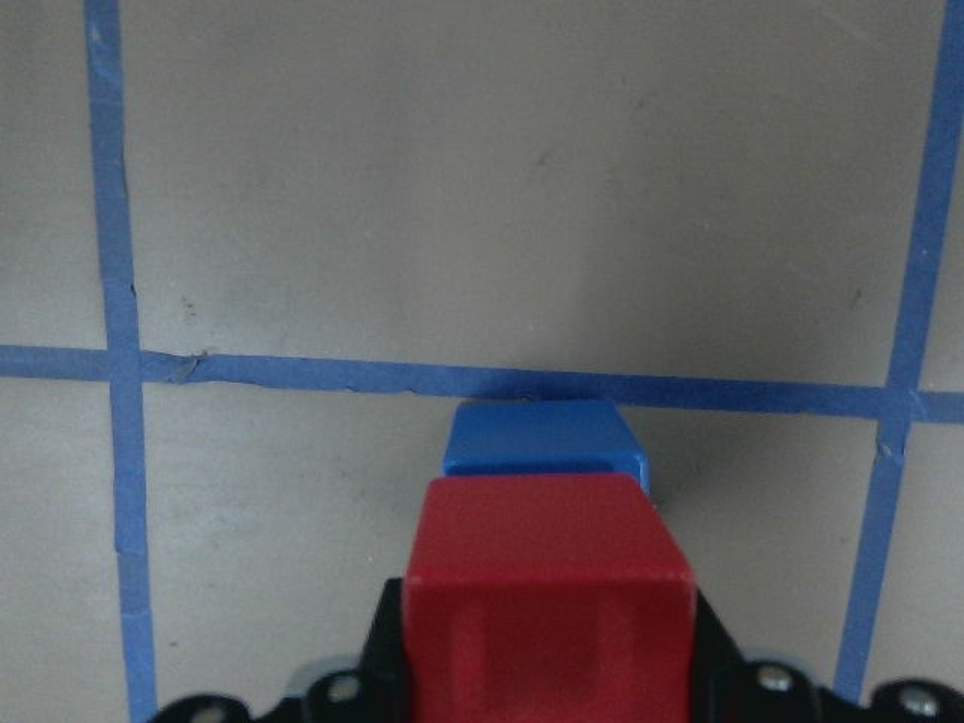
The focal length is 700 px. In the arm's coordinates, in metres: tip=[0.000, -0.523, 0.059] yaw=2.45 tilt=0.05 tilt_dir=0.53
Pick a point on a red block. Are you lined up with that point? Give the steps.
Red block: at (550, 594)
Where the gripper would land: (538, 618)
Error right in the image ~ 0.000 m
Error up in the image ~ 0.026 m
Image right, in the arm's axes = (cos(yaw), sin(yaw)) = (cos(2.45), sin(2.45)) = (-0.770, 0.638)
Image up, in the arm's axes = (-sin(yaw), cos(yaw)) = (-0.638, -0.770)
Move = error right * image right + error up * image up = 0.000 * (-0.770, 0.638) + 0.026 * (-0.638, -0.770) = (-0.017, -0.020) m
Target = tip + move = (0.000, -0.523) + (-0.017, -0.020) = (-0.017, -0.543) m
Length of the move = sqrt((-0.017)**2 + (-0.020)**2) = 0.026 m
Lined up (within 0.02 m)? 0.026 >= 0.02, so no
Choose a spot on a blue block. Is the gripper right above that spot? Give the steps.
Blue block: at (517, 437)
Where the gripper would land: (538, 618)
Error right in the image ~ -0.004 m
Error up in the image ~ 0.036 m
Image right, in the arm's axes = (cos(yaw), sin(yaw)) = (cos(2.45), sin(2.45)) = (-0.770, 0.638)
Image up, in the arm's axes = (-sin(yaw), cos(yaw)) = (-0.638, -0.770)
Move = error right * image right + error up * image up = -0.004 * (-0.770, 0.638) + 0.036 * (-0.638, -0.770) = (-0.020, -0.030) m
Target = tip + move = (0.000, -0.523) + (-0.020, -0.030) = (-0.020, -0.553) m
Length of the move = sqrt((-0.020)**2 + (-0.030)**2) = 0.036 m
Lined up (within 0.02 m)? 0.036 >= 0.02, so no
